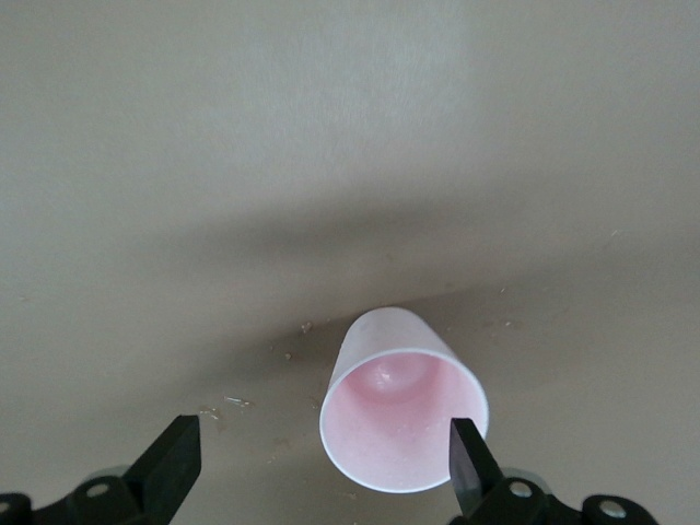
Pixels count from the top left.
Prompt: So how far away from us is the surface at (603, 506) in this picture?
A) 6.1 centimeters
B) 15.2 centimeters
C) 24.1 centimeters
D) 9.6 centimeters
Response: D

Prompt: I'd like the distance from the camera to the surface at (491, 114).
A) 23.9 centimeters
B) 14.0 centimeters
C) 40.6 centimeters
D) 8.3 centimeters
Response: A

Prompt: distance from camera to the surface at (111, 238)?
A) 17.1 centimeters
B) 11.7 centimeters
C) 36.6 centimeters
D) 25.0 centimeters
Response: D

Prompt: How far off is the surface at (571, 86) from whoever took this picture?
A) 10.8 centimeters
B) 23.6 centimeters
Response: B

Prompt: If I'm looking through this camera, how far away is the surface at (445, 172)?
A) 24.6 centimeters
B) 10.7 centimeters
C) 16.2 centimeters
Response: A

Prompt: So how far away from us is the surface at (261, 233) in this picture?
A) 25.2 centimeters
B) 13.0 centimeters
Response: A

